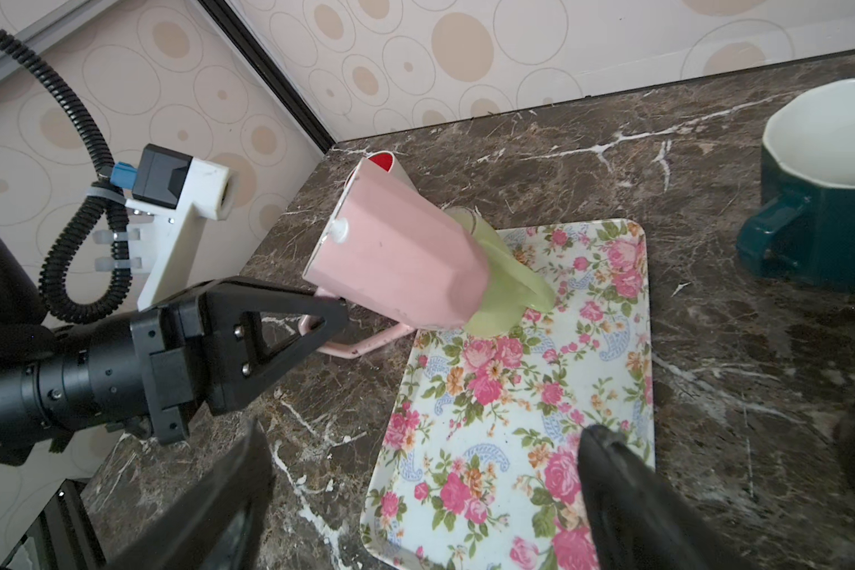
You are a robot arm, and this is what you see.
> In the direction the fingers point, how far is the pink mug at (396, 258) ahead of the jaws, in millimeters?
approx. 132 mm
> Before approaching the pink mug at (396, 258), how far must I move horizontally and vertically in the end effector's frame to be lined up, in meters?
0.019 m to the left; 0.024 m down
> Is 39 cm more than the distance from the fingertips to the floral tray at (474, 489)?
yes
